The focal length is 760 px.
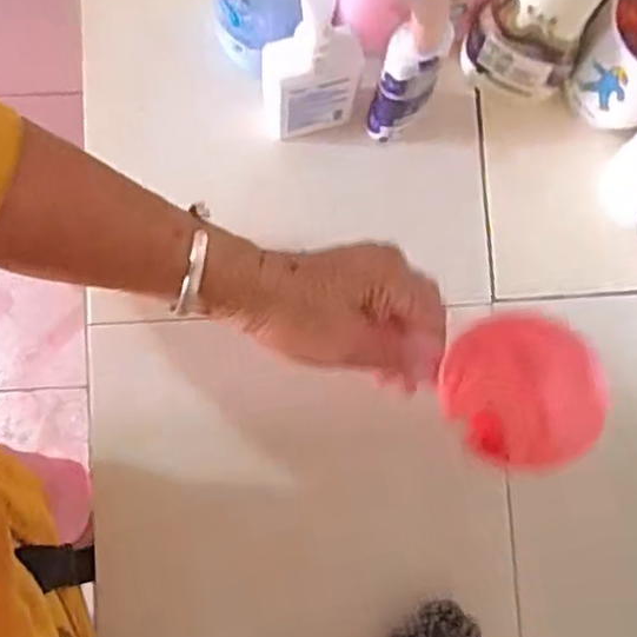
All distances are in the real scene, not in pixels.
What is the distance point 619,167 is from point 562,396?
0.251 m

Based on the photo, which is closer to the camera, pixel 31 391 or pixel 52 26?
pixel 52 26

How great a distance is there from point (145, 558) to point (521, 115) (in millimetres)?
429

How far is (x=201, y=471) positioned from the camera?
0.544m

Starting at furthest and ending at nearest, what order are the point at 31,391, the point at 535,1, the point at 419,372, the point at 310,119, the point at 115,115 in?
the point at 31,391
the point at 115,115
the point at 310,119
the point at 535,1
the point at 419,372

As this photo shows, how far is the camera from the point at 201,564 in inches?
20.84

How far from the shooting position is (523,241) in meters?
0.622

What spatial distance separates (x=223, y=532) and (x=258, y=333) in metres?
0.210

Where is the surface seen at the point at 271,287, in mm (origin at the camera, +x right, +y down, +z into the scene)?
(-24, -15, 382)

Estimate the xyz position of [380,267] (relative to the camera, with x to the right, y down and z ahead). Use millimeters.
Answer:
(32, -26, 404)

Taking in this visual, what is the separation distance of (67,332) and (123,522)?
0.838 meters

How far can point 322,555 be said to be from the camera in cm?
53.9

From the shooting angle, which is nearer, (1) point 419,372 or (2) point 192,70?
(1) point 419,372

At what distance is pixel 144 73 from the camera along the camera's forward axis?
0.623 metres

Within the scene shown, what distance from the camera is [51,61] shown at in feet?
2.825

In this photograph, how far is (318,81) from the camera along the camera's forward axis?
0.504 meters

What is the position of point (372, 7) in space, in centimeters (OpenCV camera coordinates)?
(3.7, -21.5, 54.8)

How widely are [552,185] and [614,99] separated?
7.9 cm

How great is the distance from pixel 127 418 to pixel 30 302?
82.8 cm

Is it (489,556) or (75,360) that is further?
(75,360)

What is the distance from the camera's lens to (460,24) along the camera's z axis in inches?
22.16

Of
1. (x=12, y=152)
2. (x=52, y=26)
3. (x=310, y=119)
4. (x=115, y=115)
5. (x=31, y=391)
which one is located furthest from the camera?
(x=31, y=391)

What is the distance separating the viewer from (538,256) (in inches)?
24.47
